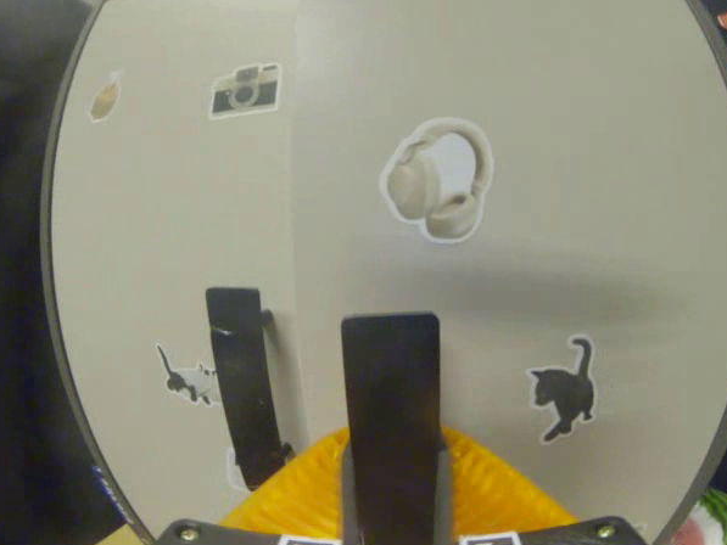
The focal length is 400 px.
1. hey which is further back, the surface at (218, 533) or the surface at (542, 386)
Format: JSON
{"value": "surface at (542, 386)"}
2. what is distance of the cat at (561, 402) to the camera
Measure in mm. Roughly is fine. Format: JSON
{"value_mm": 177}
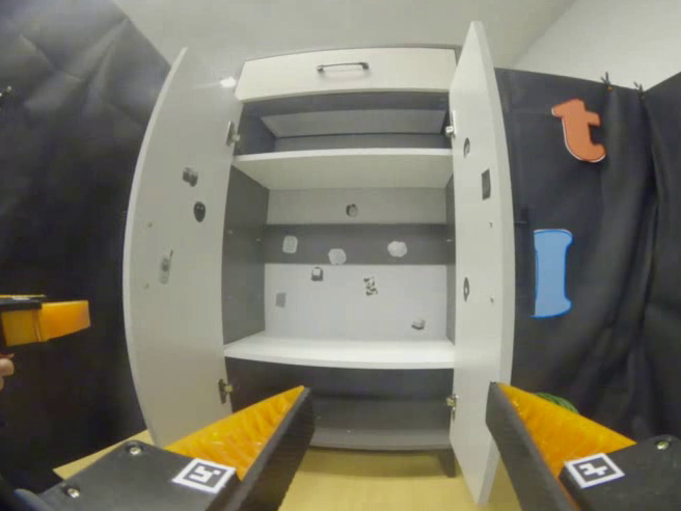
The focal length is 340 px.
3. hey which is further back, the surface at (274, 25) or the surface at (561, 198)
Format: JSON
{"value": "surface at (274, 25)"}
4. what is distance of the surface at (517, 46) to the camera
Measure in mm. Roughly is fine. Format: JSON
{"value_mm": 1649}
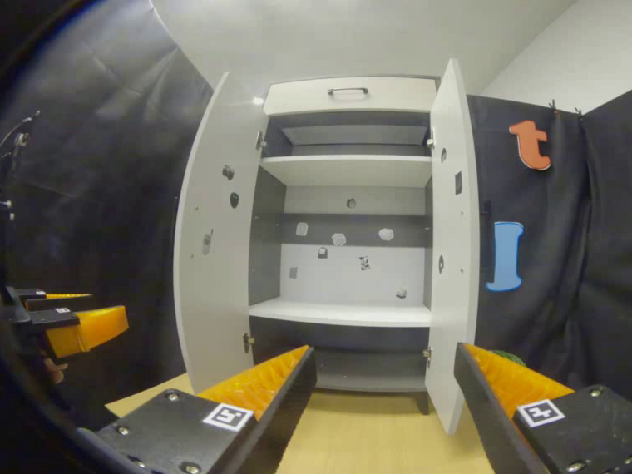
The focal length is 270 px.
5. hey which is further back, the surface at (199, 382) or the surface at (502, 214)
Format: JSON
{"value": "surface at (502, 214)"}
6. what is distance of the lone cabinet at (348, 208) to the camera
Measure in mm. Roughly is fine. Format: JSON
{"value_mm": 920}
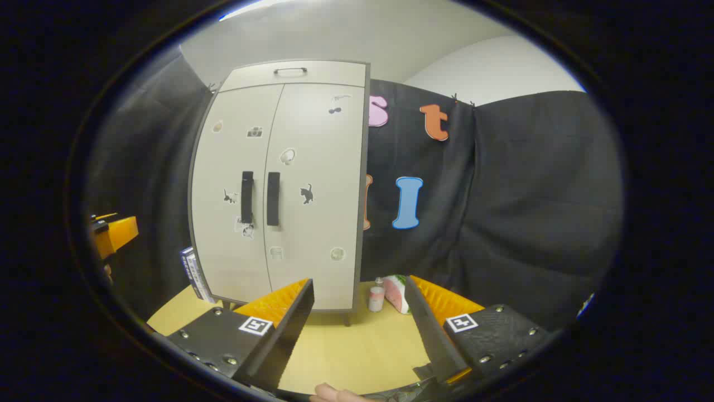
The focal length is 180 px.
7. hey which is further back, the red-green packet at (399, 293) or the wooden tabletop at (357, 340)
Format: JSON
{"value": "red-green packet"}
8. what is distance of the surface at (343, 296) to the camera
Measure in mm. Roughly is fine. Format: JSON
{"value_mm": 500}
